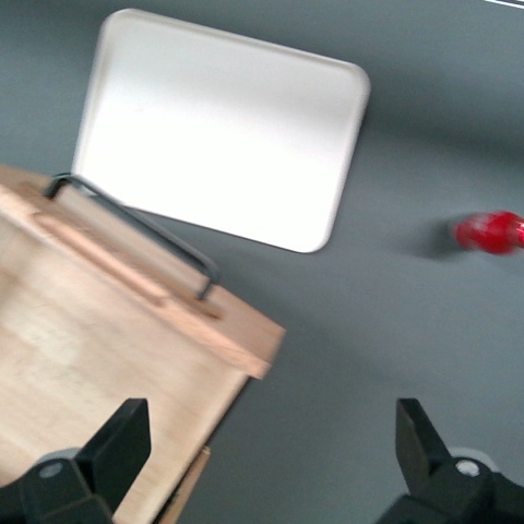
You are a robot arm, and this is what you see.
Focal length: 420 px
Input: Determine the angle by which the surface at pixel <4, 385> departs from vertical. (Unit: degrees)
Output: 87 degrees
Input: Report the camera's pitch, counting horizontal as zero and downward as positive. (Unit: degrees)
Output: 81 degrees
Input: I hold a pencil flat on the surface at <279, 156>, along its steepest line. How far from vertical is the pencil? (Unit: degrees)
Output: 90 degrees
